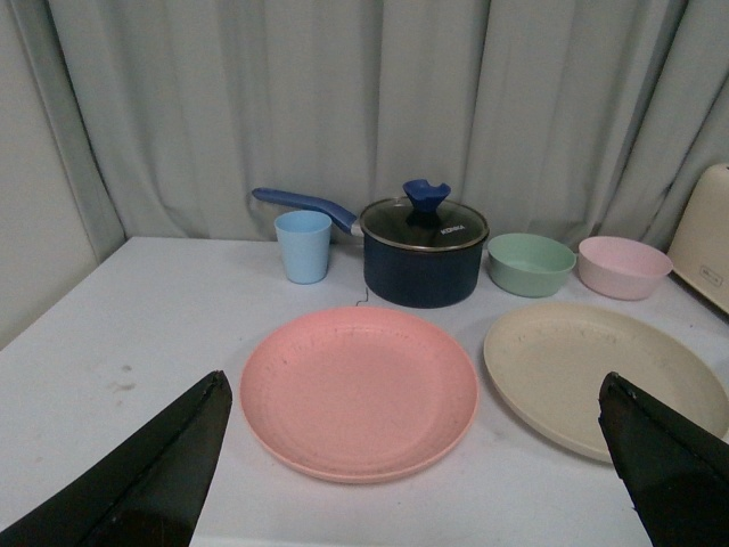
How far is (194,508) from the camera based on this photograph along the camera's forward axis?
0.09 m

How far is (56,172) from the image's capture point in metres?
0.59

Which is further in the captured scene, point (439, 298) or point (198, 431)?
point (439, 298)

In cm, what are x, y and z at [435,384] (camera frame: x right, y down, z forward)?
(7.3, 10.8, 46.9)

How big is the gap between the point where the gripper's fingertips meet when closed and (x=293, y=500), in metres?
0.30

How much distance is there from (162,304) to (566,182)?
58.9 centimetres

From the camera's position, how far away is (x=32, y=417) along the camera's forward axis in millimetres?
425

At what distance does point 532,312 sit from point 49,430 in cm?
51.5

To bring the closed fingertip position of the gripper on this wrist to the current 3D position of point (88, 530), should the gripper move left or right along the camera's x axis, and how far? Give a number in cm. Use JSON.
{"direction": "left", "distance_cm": 4.5}

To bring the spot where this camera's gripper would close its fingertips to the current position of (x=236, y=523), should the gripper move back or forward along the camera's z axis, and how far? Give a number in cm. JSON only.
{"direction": "forward", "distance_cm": 23.7}

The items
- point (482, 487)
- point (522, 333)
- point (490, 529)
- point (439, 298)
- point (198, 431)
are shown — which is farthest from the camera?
point (439, 298)

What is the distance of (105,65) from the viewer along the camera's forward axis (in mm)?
573

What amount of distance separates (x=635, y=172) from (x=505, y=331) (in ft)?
1.08

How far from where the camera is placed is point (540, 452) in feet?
1.30

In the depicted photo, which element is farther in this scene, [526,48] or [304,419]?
[526,48]

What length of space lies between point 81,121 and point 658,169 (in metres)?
0.80

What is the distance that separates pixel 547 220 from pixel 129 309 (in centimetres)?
60.8

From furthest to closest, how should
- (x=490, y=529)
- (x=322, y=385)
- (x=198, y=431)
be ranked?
(x=322, y=385)
(x=490, y=529)
(x=198, y=431)

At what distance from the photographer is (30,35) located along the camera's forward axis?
529 mm

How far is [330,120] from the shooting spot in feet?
2.00

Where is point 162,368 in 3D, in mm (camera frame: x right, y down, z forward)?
(-218, 95, 486)

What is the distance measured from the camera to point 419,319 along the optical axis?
51.6 cm

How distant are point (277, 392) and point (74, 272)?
393 mm

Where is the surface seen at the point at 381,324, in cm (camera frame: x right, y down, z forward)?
(1.9, 5.1, 53.0)

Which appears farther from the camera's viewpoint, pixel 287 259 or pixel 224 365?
pixel 287 259

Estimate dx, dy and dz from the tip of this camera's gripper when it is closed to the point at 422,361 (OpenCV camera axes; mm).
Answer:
(54, 68, 396)

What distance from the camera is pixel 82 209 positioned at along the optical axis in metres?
0.64
